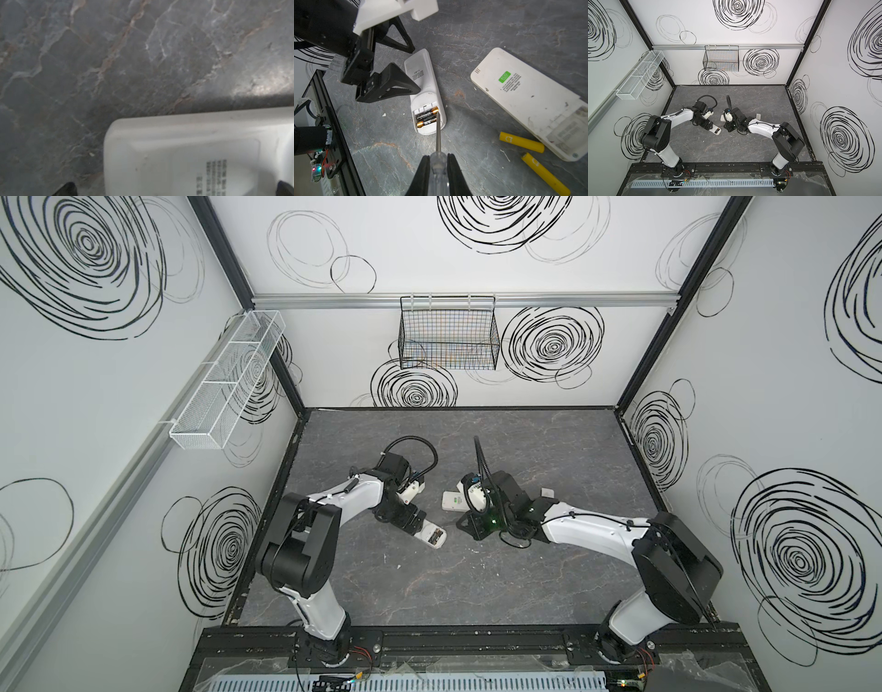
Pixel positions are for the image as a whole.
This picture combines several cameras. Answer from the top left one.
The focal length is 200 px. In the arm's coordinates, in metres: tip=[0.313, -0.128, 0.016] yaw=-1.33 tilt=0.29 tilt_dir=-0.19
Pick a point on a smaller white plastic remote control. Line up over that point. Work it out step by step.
Smaller white plastic remote control: pixel (188, 158)
Where the gripper would land: (176, 193)
Offset right in the picture ≈ 0.005 m
Offset up in the picture ≈ 0.019 m
Picture right, in the arm's axes = (cos(yaw), sin(yaw)) = (cos(-1.33), sin(-1.33)) = (0.238, -0.971)
Picture up, in the arm's axes = (-sin(yaw), cos(yaw)) = (0.971, 0.238)
Move = offset right × picture right + offset up × picture up = 0.005 × (0.238, -0.971) + 0.019 × (0.971, 0.238) = (0.020, 0.000) m
Target = tip + move = (0.313, -0.128) + (0.020, 0.000) = (0.333, -0.128) m
Distance to move = √(0.020² + 0.000²) = 0.02000 m
Lined up already (within 0.02 m)? 0.02000 ≥ 0.02, so no
